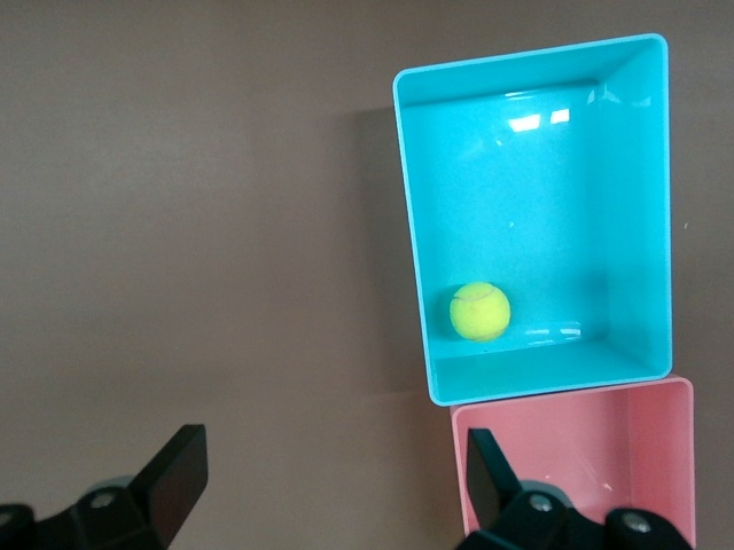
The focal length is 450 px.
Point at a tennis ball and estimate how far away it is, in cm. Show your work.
Pixel: (479, 312)
Endpoints: (450, 312), (510, 312)
Size in the image = 510 - 450 = 60 px
Actual size ≈ 6.6 cm
Distance from the camera = focal length * actual size / size in the image = 450 * 6.6 / 60 = 49.5 cm
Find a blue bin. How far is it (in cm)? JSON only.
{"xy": [642, 207], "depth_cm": 44.3}
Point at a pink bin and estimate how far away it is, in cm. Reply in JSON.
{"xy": [642, 441], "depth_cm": 52.2}
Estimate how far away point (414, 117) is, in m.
0.497
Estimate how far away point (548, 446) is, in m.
0.551
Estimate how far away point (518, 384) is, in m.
0.453
